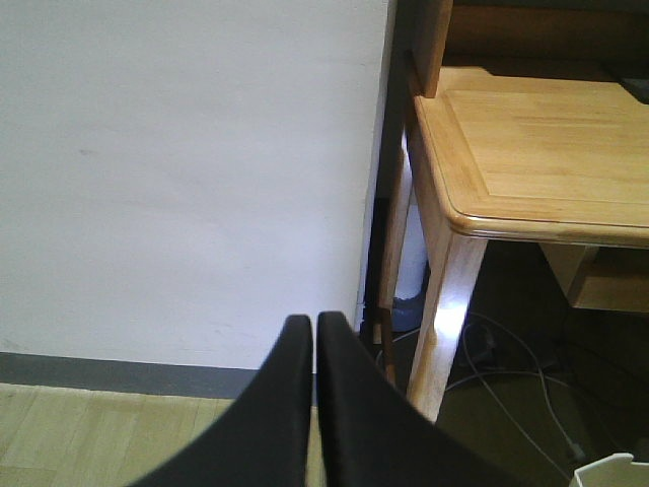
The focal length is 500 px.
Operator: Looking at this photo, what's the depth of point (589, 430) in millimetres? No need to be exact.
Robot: 1137 millimetres
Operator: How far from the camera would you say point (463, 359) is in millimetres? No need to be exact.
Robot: 1280 millimetres
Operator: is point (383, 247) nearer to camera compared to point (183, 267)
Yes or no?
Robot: no
